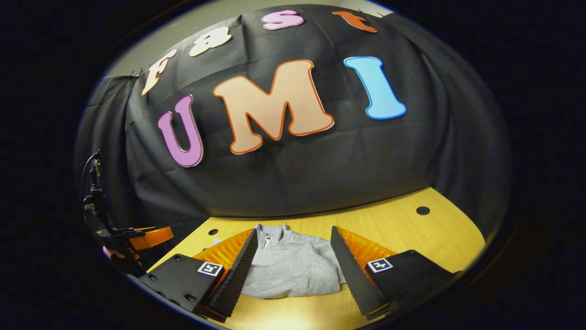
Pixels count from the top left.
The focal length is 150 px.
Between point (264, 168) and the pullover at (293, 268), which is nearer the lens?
pullover at (293, 268)
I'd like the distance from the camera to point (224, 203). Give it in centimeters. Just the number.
57.1
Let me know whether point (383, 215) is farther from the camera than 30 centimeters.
yep
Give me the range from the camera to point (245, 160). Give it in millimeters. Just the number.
501
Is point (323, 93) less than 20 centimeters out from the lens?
nope
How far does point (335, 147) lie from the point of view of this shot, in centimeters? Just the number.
45.1
